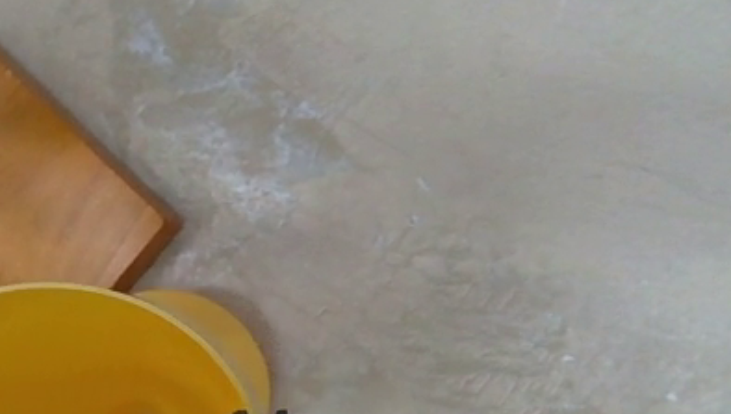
Query: How far back from the lens is point 407,173?
Result: The camera depth at point 407,173 is 296 millimeters.
Query: Point 305,281 is how far from the camera?
Result: Looking through the camera, point 305,281 is about 299 millimeters away.
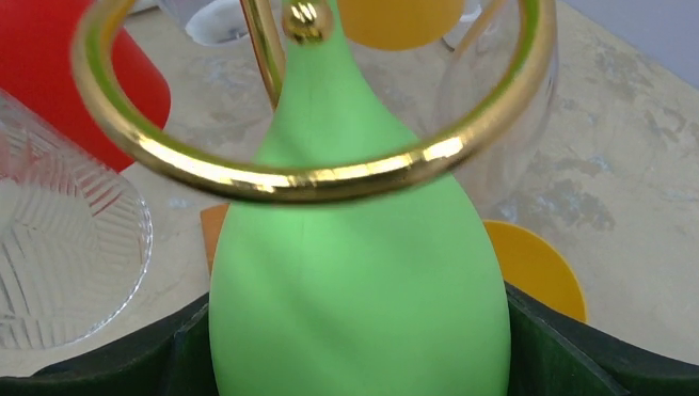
Query: How far back from the lens is point 261,8?
Result: The camera depth at point 261,8 is 152 millimeters.
Query: Point 376,357 is how far from the camera?
Result: Looking through the camera, point 376,357 is about 76 millimeters away.
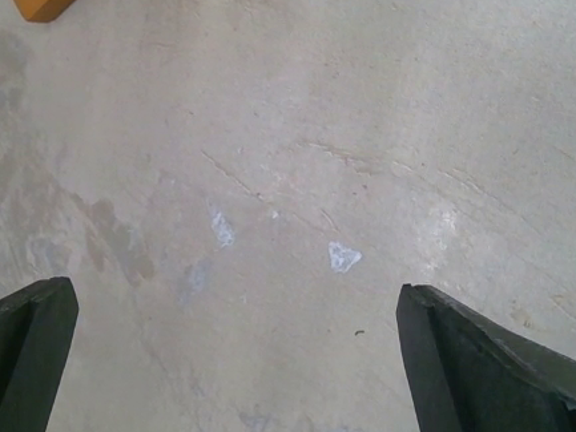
Query: How far back from the lens is point 184,318?
Result: The camera depth at point 184,318 is 344 millimeters.
Query: Point 532,134 is how far from the camera?
Result: Looking through the camera, point 532,134 is about 246 millimeters away.
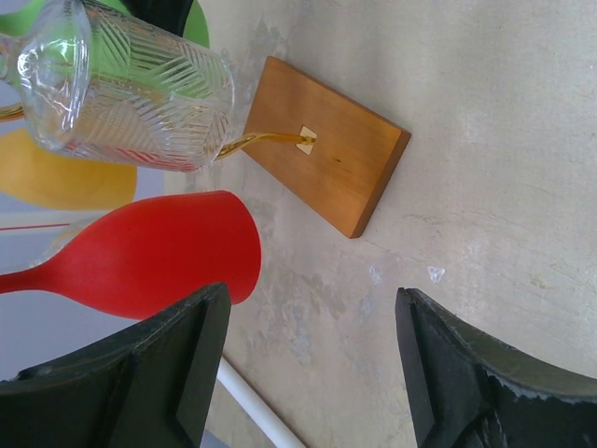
Query: How far back from the lens is point 155,74?
Result: The camera depth at point 155,74 is 179 millimeters.
Query: Point 345,119 is how far from the camera?
Result: Looking through the camera, point 345,119 is about 401 millimeters away.
